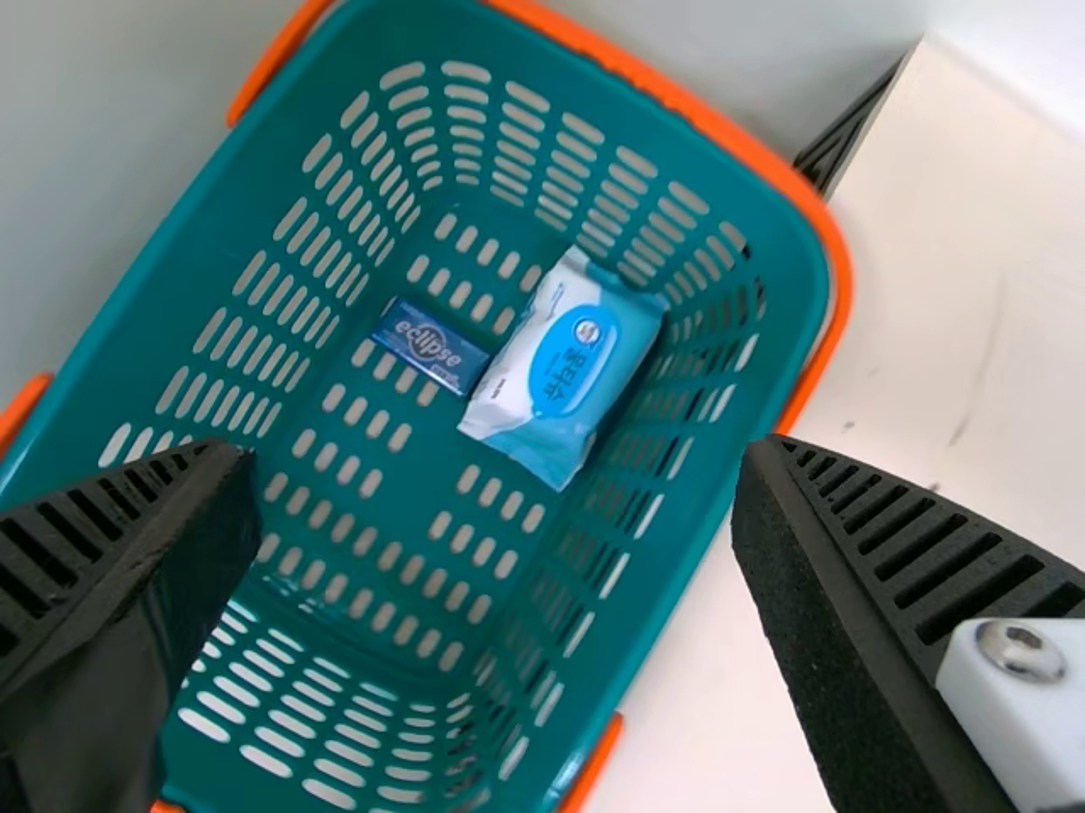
The direction from the basket at <431, 642> to the small blue box at <409, 331> in the image: down or up? -> up
Given a maximum jaw aperture of 80 millimetres, is the small blue box at <409, 331> narrow enough to be grasped between the jaws? (yes/no) -> Yes
